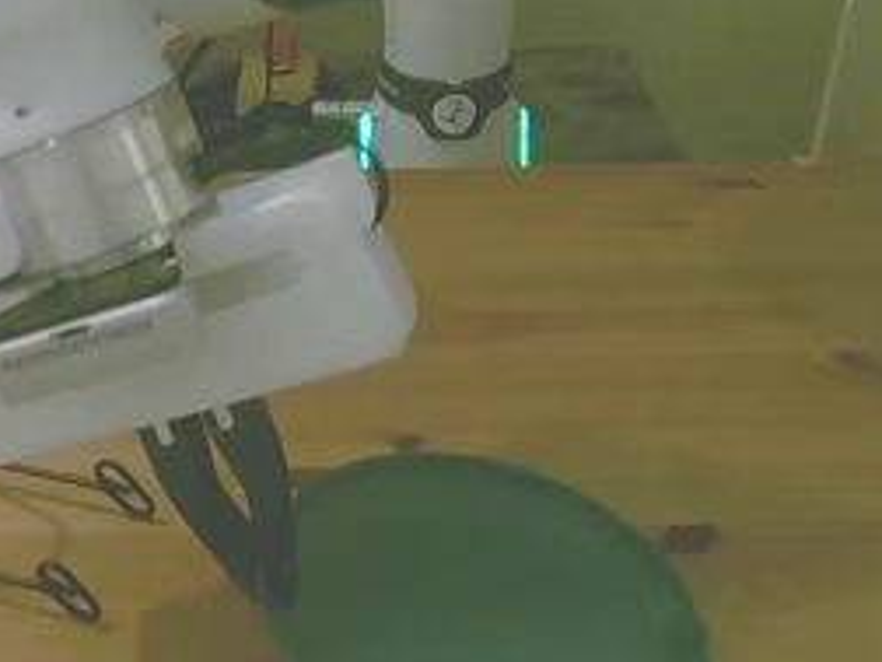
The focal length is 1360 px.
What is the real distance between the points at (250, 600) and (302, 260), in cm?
15.7
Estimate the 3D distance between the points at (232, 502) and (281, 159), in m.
0.144
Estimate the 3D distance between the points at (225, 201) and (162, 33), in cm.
7.9
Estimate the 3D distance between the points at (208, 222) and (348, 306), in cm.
6.0
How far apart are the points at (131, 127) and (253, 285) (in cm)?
7.5
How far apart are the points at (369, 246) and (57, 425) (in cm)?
15.3
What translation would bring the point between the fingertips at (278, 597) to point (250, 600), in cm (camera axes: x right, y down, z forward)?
-1.2, -0.1, -0.9
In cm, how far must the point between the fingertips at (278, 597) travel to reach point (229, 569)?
2.8
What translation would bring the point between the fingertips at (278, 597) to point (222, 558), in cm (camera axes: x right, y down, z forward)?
-2.3, -1.9, -1.3
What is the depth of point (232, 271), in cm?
50.7
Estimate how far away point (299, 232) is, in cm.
49.1
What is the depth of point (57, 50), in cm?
47.4
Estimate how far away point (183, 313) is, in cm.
51.6
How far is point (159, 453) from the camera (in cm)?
55.0
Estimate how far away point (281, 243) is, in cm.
49.7
